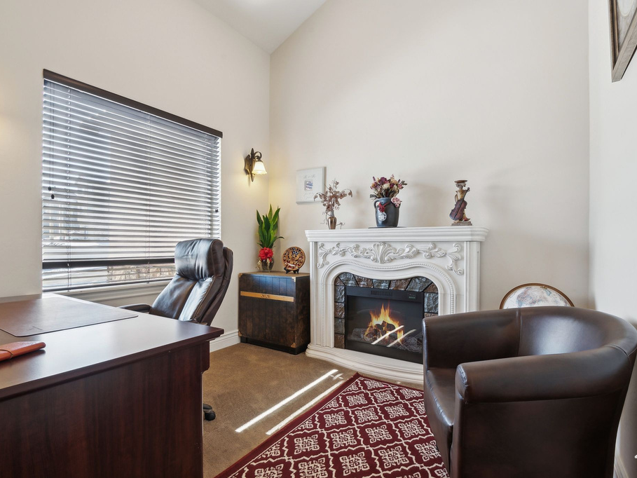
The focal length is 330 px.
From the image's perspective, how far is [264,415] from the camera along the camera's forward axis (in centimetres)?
204

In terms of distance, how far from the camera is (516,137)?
2.64m

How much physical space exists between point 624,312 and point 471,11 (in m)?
2.66

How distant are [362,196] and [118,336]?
2.59 m

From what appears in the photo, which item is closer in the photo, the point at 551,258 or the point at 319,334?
the point at 551,258

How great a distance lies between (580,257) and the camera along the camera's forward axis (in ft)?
7.98

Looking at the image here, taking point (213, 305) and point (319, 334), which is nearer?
point (213, 305)

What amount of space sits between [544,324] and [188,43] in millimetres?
3561

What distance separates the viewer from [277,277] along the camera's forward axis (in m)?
3.24

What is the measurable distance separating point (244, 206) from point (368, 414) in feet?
8.02

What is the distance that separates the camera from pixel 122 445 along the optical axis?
0.93 meters

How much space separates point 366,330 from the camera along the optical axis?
2.98 m

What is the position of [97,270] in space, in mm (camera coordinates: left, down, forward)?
(1684, 241, 2428)

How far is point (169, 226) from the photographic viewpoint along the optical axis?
2.96 metres

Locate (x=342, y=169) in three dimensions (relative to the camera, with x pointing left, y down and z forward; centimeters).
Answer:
(-24, -73, 345)

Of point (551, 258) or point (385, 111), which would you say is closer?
point (551, 258)

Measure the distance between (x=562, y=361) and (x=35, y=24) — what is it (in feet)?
10.8

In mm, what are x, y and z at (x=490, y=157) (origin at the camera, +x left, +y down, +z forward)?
(-1400, -667, 2727)

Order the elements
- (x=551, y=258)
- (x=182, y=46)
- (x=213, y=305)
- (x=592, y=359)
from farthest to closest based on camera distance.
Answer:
1. (x=182, y=46)
2. (x=551, y=258)
3. (x=213, y=305)
4. (x=592, y=359)

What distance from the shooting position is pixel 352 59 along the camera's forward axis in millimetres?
3445

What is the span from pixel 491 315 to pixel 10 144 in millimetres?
2921

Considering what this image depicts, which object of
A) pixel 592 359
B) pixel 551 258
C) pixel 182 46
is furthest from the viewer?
pixel 182 46

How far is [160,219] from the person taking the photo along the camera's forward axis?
9.52 ft
